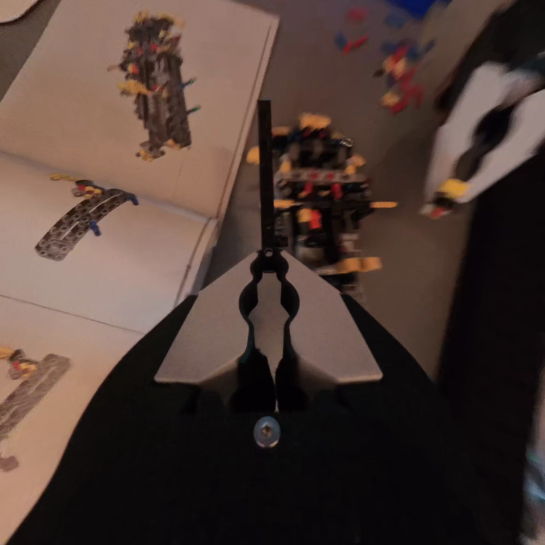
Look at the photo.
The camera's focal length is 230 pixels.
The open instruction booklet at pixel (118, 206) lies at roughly 15.6 centimeters from the camera.
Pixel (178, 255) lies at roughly 15.9 centimeters from the camera.
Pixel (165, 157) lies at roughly 20.3 centimeters from the camera.
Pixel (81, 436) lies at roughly 5.2 centimeters from the camera.
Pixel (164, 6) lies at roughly 23.2 centimeters from the camera.
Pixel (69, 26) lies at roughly 20.8 centimeters from the camera.
